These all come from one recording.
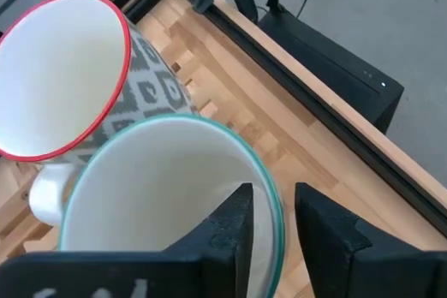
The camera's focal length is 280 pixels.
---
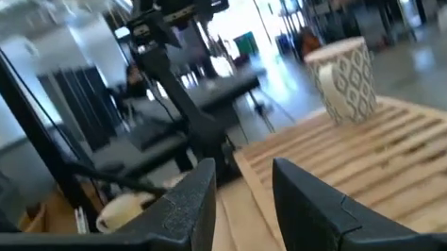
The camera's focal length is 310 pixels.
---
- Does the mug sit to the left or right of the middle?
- Right
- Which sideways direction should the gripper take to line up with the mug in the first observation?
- Left
